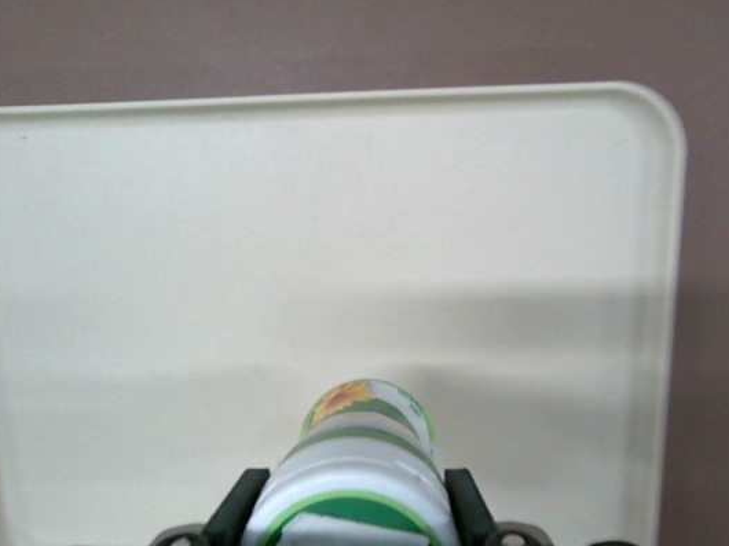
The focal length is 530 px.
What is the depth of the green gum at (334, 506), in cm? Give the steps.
Real size ≈ 4.4 cm
Endpoints: (253, 506), (449, 506)
Size in pixels = 449 - 253 = 196 px
Distance = focal length · real size / size in pixels = 530 · 4.4 / 196 = 11.9 cm
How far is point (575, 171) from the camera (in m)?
0.259
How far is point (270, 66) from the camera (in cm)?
25.9
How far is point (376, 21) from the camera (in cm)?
25.3
